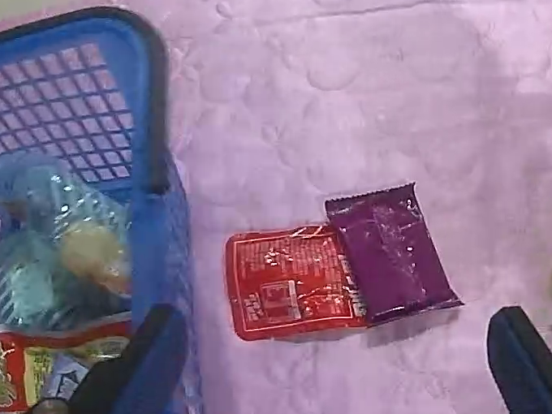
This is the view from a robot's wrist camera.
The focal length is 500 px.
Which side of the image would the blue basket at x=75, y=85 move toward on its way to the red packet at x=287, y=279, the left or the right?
right
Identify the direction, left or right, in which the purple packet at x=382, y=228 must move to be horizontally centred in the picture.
left
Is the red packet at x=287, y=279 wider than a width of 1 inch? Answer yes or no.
yes
